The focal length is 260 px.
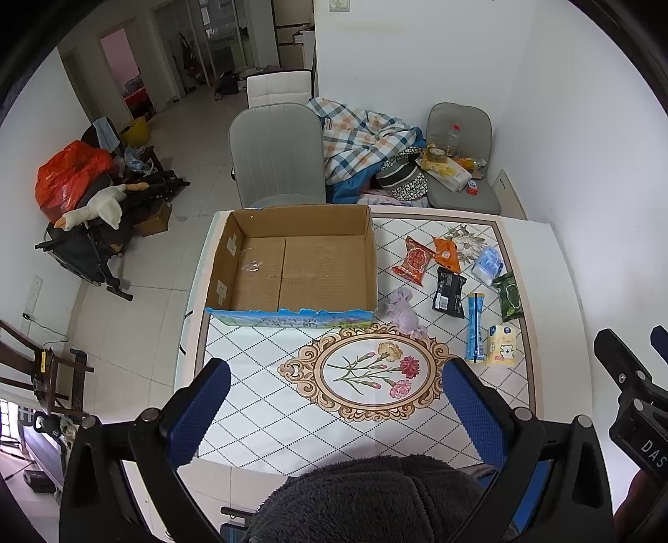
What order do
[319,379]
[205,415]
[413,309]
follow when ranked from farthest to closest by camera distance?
[413,309], [319,379], [205,415]

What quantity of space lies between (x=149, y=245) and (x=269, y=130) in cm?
136.1

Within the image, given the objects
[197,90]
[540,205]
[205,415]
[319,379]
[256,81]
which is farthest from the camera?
[197,90]

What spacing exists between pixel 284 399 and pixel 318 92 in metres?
1.301

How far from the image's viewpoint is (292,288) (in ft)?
1.879

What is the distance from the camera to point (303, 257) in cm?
60.6

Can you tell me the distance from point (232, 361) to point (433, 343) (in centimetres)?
43.6

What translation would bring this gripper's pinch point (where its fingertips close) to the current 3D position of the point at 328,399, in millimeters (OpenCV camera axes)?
(-13, 194, 343)

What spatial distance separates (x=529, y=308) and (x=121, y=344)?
204.0 centimetres

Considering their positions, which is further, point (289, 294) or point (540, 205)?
point (540, 205)

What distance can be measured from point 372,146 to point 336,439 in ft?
3.582

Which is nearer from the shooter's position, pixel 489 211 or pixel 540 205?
pixel 540 205

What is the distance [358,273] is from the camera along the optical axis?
23.02 inches

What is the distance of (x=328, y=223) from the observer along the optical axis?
595 mm

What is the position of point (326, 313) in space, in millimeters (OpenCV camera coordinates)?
(-14, 51, 435)

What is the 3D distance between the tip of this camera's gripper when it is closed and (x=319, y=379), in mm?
394

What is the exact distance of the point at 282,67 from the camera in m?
2.625

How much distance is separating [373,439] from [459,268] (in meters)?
0.433

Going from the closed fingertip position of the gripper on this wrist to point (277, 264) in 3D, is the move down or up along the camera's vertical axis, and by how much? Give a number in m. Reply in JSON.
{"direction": "up", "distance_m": 0.080}

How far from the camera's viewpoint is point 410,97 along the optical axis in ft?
3.173

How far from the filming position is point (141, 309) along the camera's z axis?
1.306m

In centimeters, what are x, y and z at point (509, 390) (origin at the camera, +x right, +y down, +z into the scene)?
(40.2, 24.6, 45.5)

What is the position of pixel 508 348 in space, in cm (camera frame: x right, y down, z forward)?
(38.0, 14.3, 45.5)

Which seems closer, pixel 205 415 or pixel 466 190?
pixel 205 415

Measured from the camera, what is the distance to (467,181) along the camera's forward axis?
1.060 meters

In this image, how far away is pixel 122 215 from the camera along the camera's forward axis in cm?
131.9

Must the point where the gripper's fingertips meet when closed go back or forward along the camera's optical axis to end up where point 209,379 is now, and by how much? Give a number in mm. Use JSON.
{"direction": "back", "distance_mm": 39}
